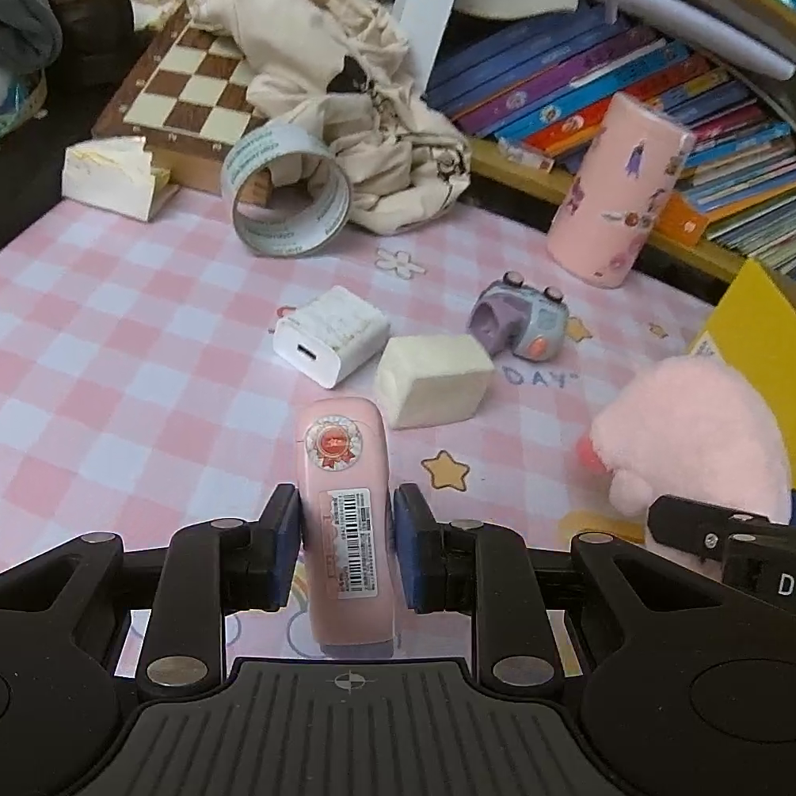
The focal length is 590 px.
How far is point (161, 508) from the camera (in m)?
0.240
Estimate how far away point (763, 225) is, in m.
0.586
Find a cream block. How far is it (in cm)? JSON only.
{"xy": [432, 378], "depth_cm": 29.2}
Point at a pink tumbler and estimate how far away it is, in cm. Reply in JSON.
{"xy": [630, 167], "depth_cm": 43.9}
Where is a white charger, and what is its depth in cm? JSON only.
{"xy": [326, 339], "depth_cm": 30.9}
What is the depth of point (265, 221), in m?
0.431
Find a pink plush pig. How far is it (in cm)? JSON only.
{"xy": [691, 432], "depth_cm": 20.6}
